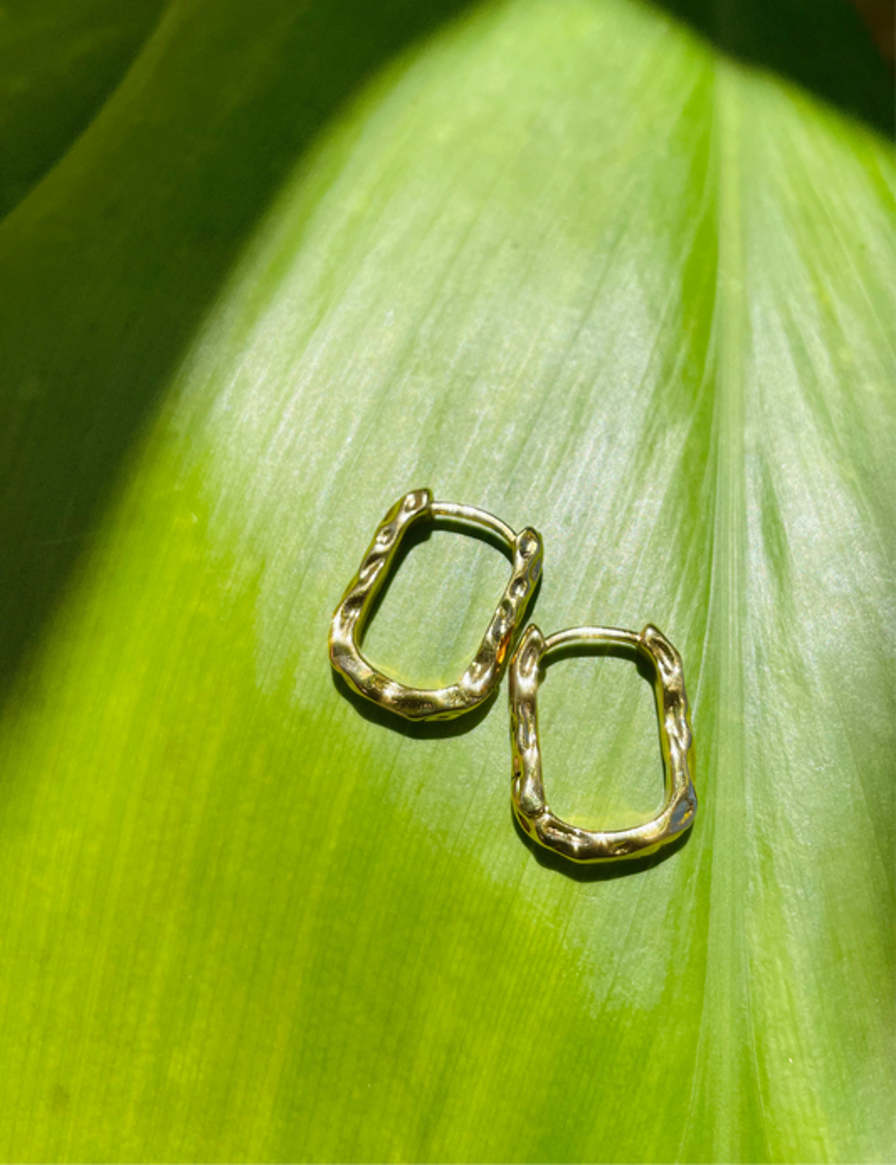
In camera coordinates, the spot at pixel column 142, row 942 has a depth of 7.0 cm.
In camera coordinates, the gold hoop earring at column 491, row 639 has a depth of 7.8 cm.
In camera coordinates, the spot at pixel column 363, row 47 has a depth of 8.8 cm.
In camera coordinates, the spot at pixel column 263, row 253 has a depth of 8.2 cm.
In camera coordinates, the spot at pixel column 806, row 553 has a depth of 7.7 cm.
